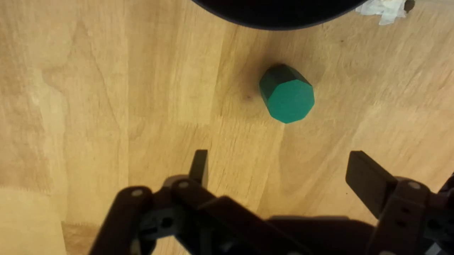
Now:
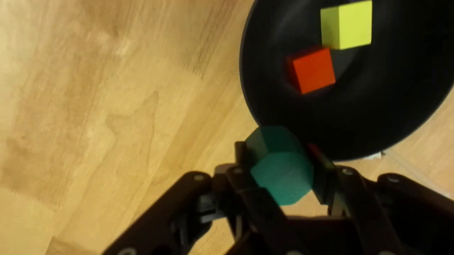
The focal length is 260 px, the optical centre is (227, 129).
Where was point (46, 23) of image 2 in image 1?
out of view
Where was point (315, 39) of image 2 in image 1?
out of view
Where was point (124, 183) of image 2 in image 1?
[101, 146]
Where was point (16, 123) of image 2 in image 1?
out of view
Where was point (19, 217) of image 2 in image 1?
[19, 211]
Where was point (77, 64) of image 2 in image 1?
out of view
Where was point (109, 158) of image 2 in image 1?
[70, 123]
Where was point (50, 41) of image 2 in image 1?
out of view
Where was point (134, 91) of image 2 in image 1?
[54, 30]
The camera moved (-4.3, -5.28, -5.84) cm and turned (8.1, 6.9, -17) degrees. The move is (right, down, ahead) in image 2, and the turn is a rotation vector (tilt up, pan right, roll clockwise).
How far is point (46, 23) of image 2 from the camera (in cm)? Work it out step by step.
Match in image 1: out of view, so can't triangulate
Estimated depth ≈ 23.3 cm
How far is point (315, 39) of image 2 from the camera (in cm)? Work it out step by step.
Match in image 1: out of view, so can't triangulate
Estimated depth ≈ 24.6 cm
